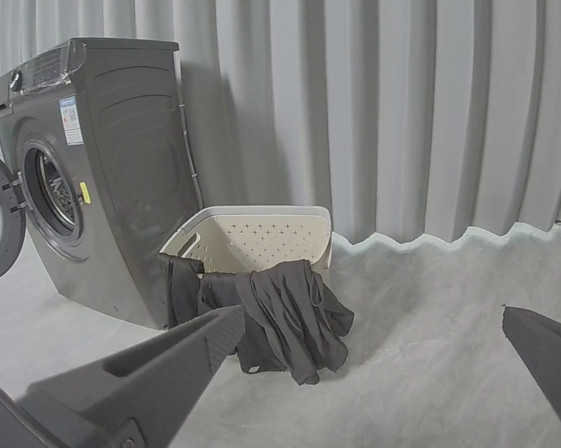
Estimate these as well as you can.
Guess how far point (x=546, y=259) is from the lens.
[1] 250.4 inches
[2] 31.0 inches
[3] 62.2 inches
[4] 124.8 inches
2
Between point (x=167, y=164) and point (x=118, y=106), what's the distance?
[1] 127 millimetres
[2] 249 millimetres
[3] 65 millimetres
2
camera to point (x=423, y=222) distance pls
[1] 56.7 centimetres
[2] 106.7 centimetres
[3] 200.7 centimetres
2
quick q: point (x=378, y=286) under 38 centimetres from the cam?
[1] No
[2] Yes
1
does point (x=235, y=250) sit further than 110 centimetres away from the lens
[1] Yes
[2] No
2
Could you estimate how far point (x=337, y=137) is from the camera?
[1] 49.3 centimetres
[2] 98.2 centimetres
2
